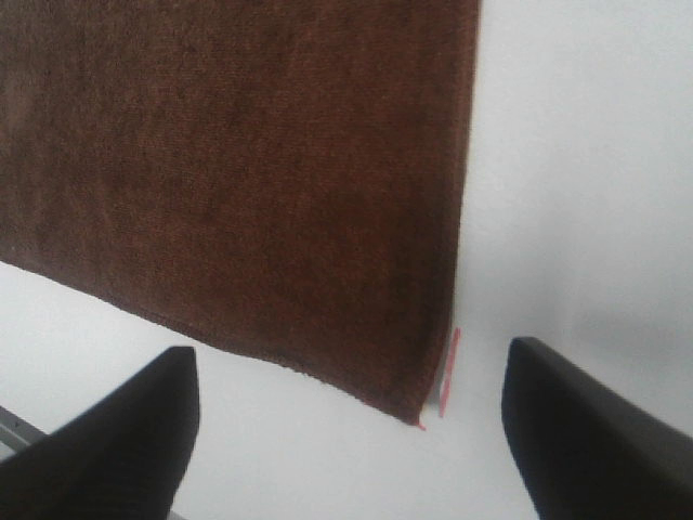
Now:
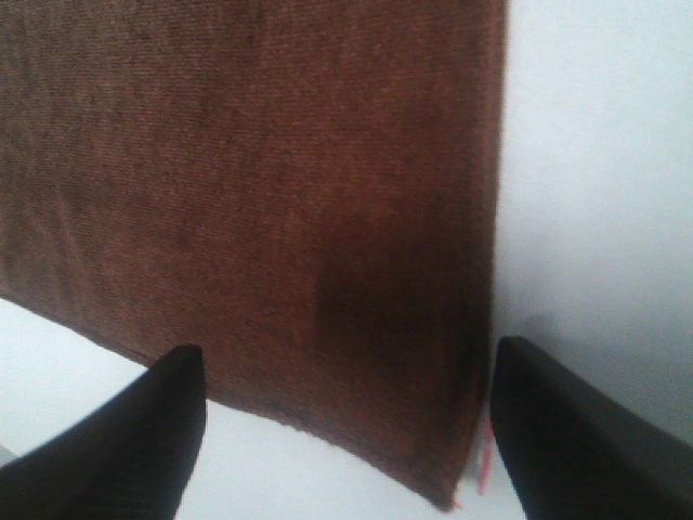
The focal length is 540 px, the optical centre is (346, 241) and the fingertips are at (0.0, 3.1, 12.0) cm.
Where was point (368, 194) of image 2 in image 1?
[366, 177]
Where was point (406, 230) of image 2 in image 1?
[394, 205]
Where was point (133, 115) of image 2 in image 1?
[175, 112]
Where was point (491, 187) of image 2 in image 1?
[460, 172]
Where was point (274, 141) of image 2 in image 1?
[293, 135]
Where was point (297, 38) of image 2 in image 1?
[318, 56]
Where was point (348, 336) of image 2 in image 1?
[342, 292]
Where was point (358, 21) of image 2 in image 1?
[366, 44]
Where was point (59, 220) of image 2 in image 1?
[96, 200]
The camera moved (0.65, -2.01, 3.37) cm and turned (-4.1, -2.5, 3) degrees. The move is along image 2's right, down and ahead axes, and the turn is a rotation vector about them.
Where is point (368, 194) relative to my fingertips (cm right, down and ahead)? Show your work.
In image 1: (366, 177)
Lens distortion: small
Without the rotation = (366, 177) rotated by (4.1, 2.5, -3) degrees = (386, 136)
Disparity in y = 136 - 194 = -58 px
Pixels from centre = 136 - 241 = -105 px
Depth = (focal length · move down - pixels from centre · move ahead) / disparity = (540 · (-2.01) - (-105) · 3.37) / (-58) = (-1085.4 - (-353.85)) / (-58) = -731.55 / (-58) = 12.6 cm
Right of the camera = (x - centre x) · depth / focal length = (368 - 346) · 12.6 / 540 = 0.5 cm
Down from the camera = (y - centre y) · depth / focal length = (194 - 241) · 12.6 / 540 = -1.1 cm
Offset = (right, down, depth) - fingertips = (0.5, -1.1, 12.6) - (0.0, 3.1, 12.0) = (0.5, -4.2, 0.6) cm
Is that point where the fingertips would close? no
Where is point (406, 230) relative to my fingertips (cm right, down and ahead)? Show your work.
In image 1: (394, 205)
Lens distortion: small
Without the rotation = (394, 205) rotated by (4.1, 2.5, -3) degrees = (415, 163)
Disparity in y = 163 - 230 = -67 px
Pixels from centre = 163 - 241 = -78 px
Depth = (focal length · move down - pixels from centre · move ahead) / disparity = (540 · (-2.01) - (-78) · 3.37) / (-67) = (-1085.4 - (-262.86)) / (-67) = -822.54 / (-67) = 12.3 cm
Right of the camera = (x - centre x) · depth / focal length = (406 - 346) · 12.3 / 540 = 1.4 cm
Down from the camera = (y - centre y) · depth / focal length = (230 - 241) · 12.3 / 540 = -0.3 cm
Offset = (right, down, depth) - fingertips = (1.4, -0.3, 12.3) - (0.0, 3.1, 12.0) = (1.4, -3.4, 0.3) cm
Is that point where the fingertips would close? no
